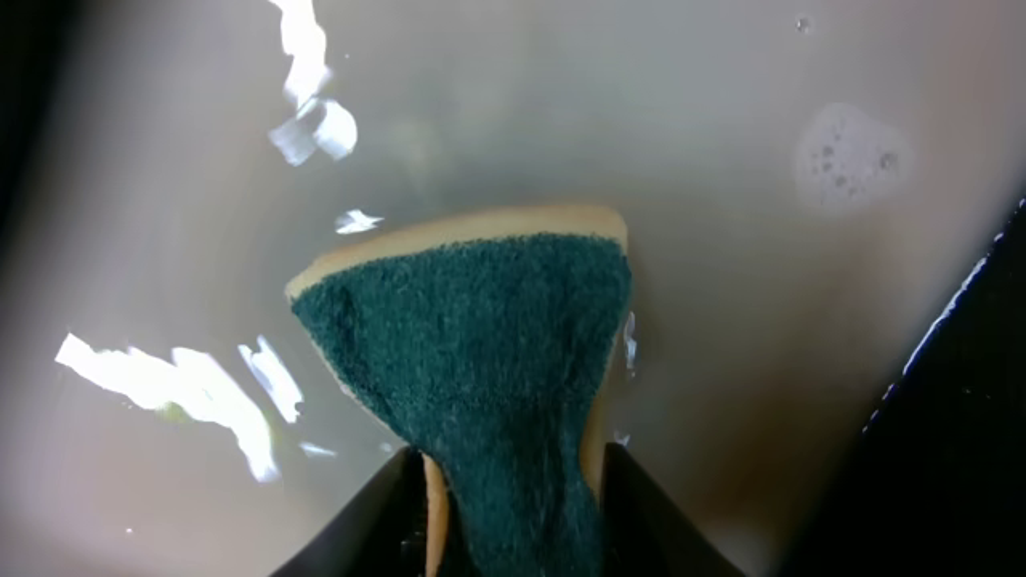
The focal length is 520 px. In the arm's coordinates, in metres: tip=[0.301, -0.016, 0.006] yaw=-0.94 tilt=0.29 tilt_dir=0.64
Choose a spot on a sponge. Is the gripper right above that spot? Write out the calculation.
Sponge: pixel (460, 311)
Where the gripper would land: (508, 473)
Offset right in the picture ≈ -0.008 m
Offset up in the picture ≈ 0.032 m
Picture right, in the arm's axes = (cos(yaw), sin(yaw)) = (cos(-0.94), sin(-0.94)) = (0.590, -0.808)
Picture up, in the arm's axes = (-sin(yaw), cos(yaw)) = (0.808, 0.590)
Move = offset right × picture right + offset up × picture up = -0.008 × (0.590, -0.808) + 0.032 × (0.808, 0.590) = (0.021, 0.025) m
Target = tip + move = (0.301, -0.016) + (0.021, 0.025) = (0.322, 0.009) m
Distance to move = √(0.021² + 0.025²) = 0.033 m
Lined up (within 0.02 m)? 0.033 ≥ 0.02, so no
